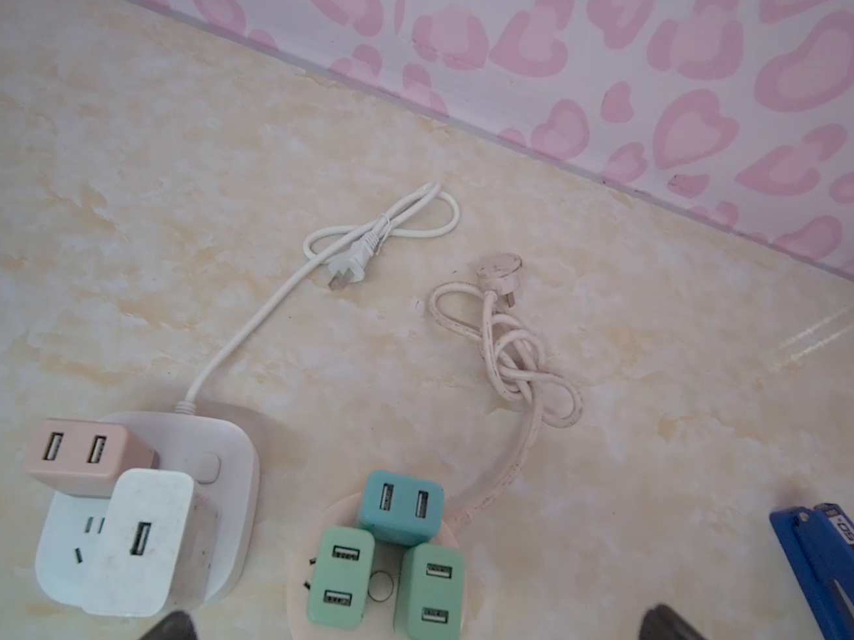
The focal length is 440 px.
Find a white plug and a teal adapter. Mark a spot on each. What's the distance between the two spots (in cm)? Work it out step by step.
White plug: pixel (155, 552), depth ~ 19.2 cm
Teal adapter: pixel (433, 565), depth ~ 20.9 cm
Difference in the image plane ~ 12.3 cm
Depth difference = 20.9 - 19.2 = 1.7 cm
Distance = sqrt(difference in the image plane**2 + depth difference**2) = sqrt(12.3**2 + 1.7**2) = 12.4 cm
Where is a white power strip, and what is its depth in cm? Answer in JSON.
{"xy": [207, 448], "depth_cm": 25.6}
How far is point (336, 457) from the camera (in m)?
0.297
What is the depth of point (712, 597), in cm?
30.7
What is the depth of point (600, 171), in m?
0.486
